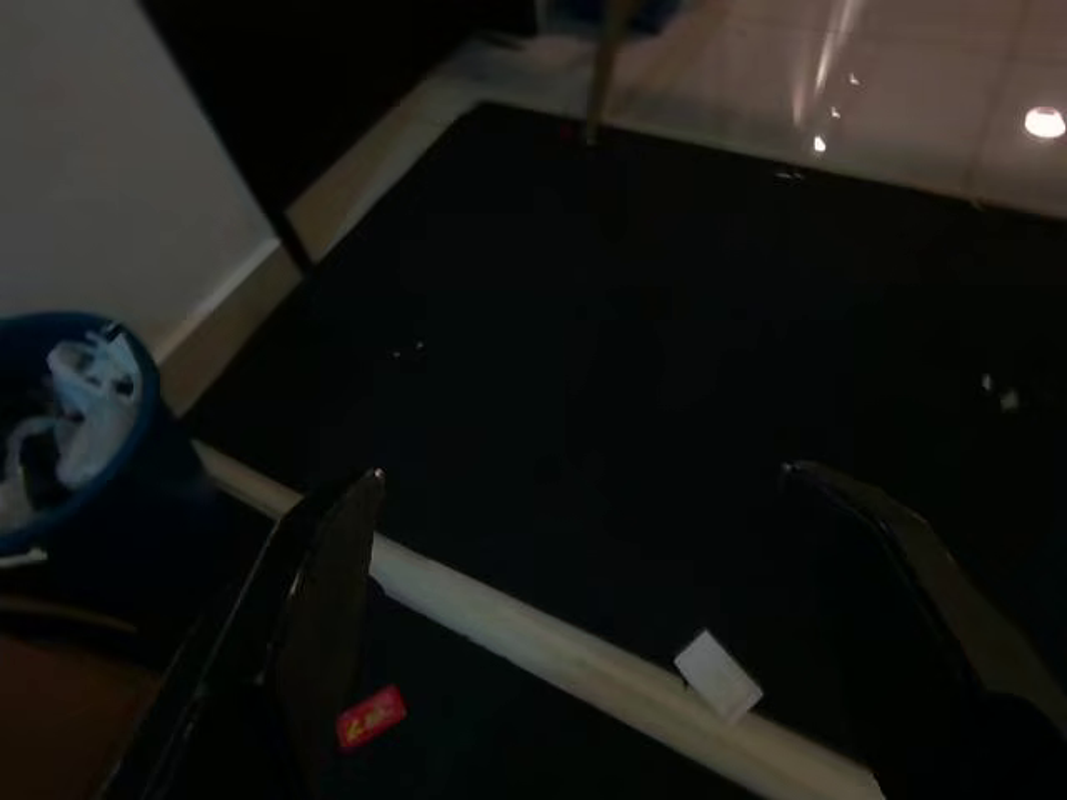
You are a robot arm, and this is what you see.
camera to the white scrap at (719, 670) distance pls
approx. 747mm
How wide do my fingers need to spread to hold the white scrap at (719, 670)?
approx. 55mm
